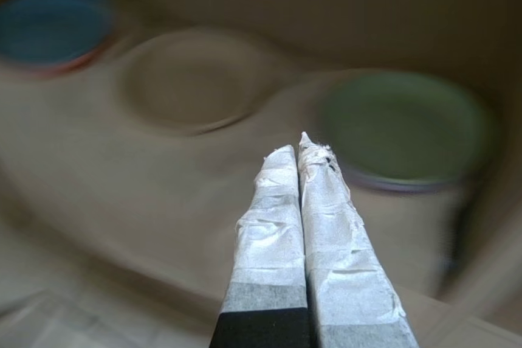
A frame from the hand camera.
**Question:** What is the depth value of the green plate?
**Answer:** Approximately 45 cm

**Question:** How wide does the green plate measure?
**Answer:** Approximately 19 cm

